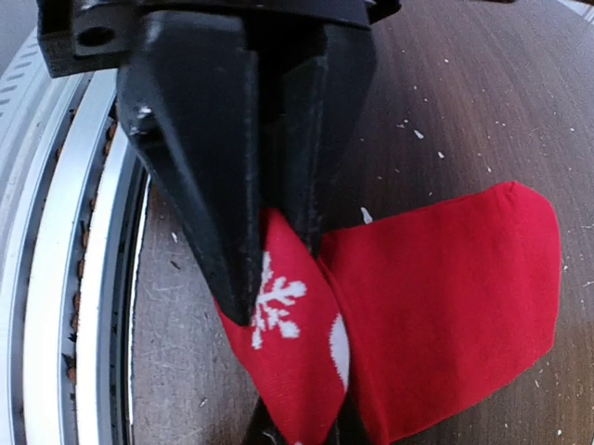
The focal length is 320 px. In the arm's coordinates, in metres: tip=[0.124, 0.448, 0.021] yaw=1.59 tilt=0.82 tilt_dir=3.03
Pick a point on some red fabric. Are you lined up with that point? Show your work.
Red fabric: at (444, 289)
Going straight down, the gripper lands at: (306, 389)
Error right in the image ≈ 0.060 m
Error up in the image ≈ 0.034 m
Image right, in the arm's axes = (cos(yaw), sin(yaw)) = (cos(1.59), sin(1.59)) = (-0.019, 1.000)
Image up, in the arm's axes = (-sin(yaw), cos(yaw)) = (-1.000, -0.019)
Move = error right * image right + error up * image up = 0.060 * (-0.019, 1.000) + 0.034 * (-1.000, -0.019) = (-0.035, 0.059) m
Target = tip + move = (0.124, 0.448) + (-0.035, 0.059) = (0.089, 0.507) m
Distance to move = sqrt((-0.035)^2 + 0.059^2) = 0.069 m
Lined up (within 0.02 m)? 0.069 >= 0.02, so no
